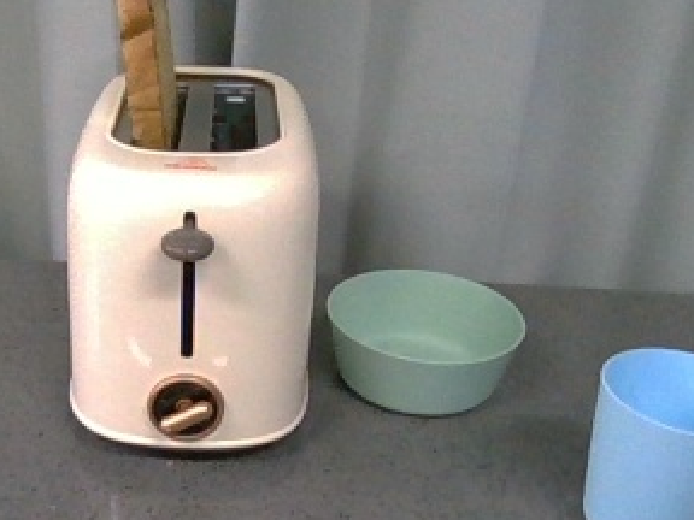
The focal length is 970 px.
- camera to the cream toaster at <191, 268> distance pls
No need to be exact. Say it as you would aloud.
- Forty-five centimetres
